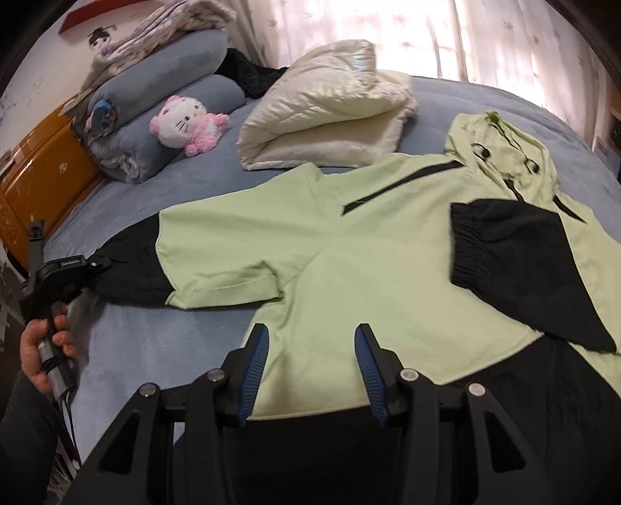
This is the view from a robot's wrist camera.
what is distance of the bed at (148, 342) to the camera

20.1 cm

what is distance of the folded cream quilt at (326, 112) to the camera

26.7 cm

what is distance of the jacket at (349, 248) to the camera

20.6 cm

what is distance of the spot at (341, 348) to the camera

15.6 cm

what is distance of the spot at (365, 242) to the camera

21.0 cm

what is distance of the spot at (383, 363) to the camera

8.4 cm

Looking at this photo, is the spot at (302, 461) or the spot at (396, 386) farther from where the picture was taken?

the spot at (302, 461)

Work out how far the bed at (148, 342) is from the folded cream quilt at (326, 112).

35.3 cm

